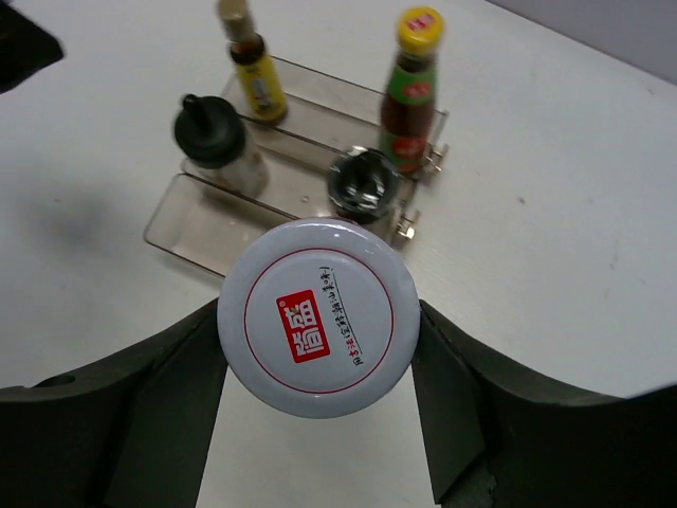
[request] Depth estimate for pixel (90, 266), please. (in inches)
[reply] about 18.1 in
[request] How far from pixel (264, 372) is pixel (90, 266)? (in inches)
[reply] about 16.7 in
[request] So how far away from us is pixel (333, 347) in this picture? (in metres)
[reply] about 0.121 m
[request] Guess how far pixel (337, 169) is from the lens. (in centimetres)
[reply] about 34.3 cm
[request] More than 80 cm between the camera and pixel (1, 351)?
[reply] no
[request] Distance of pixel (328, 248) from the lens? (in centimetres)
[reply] about 12.1 cm
